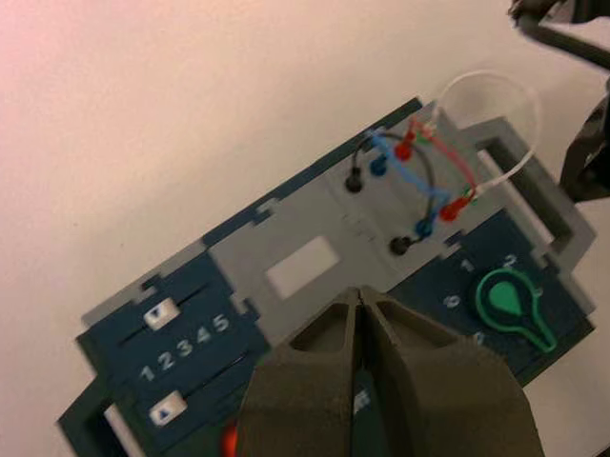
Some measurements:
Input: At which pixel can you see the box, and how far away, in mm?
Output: [309, 277], 300 mm
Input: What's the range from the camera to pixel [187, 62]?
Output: 434 mm
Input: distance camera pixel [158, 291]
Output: 302 mm
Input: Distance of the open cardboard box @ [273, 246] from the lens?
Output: I can't answer that: there isn't an open cardboard box in the photo.
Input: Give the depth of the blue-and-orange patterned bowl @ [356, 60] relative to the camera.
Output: I can't spot any blue-and-orange patterned bowl.
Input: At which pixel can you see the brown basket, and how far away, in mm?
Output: I don't see any brown basket in this image.
